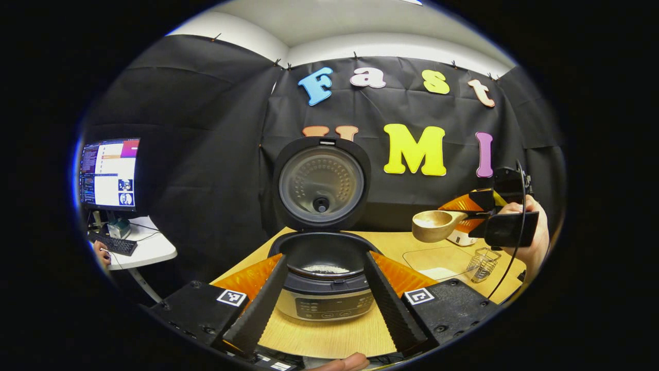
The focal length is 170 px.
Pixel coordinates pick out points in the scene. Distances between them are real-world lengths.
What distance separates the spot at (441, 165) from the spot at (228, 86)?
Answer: Approximately 126.5 centimeters.
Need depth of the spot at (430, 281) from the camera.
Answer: Approximately 7.6 centimeters.
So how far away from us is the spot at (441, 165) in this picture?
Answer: Approximately 66.7 centimeters.
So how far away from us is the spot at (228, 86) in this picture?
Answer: Approximately 63.9 centimeters.
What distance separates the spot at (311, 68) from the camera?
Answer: Approximately 87.3 centimeters.
